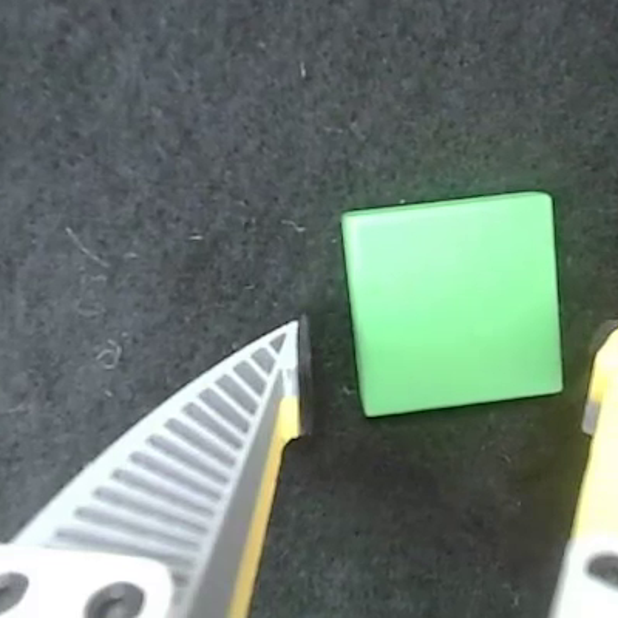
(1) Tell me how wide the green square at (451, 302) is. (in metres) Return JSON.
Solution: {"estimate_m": 0.038}
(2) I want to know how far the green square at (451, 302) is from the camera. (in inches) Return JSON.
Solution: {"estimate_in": 5.0}
